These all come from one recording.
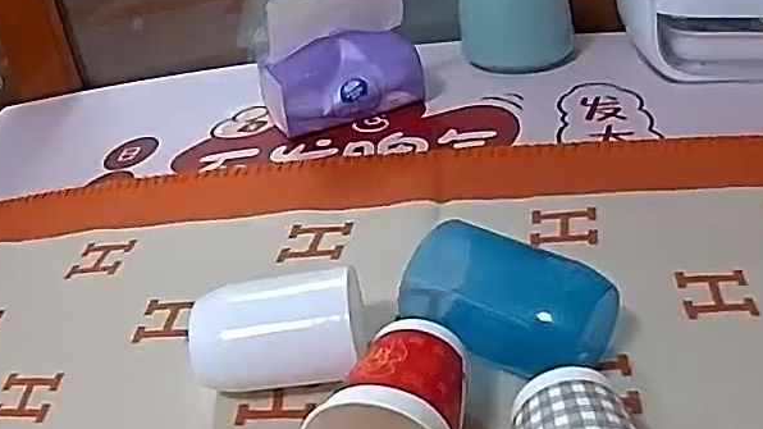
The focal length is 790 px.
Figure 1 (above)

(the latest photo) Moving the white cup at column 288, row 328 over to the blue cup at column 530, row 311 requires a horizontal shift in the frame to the right.
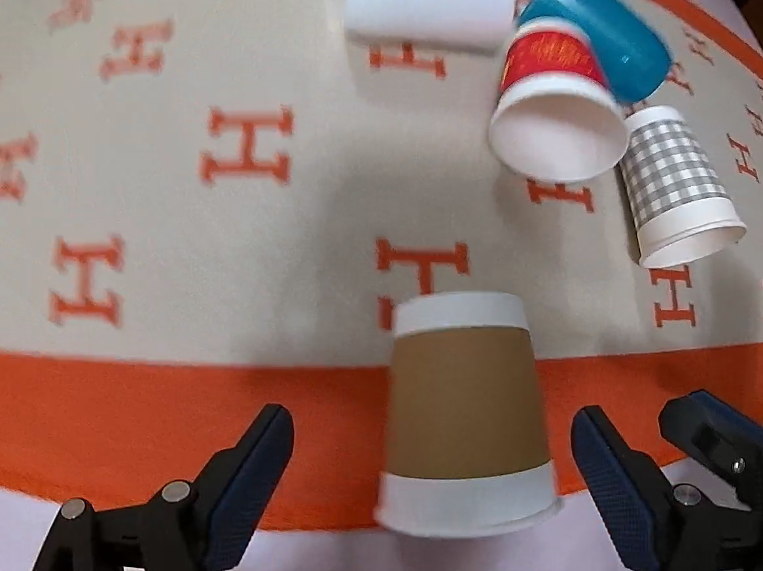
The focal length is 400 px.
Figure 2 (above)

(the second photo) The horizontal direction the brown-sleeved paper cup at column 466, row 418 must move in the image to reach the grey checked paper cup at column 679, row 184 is right.
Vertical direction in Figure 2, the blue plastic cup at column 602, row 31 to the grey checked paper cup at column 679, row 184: down.
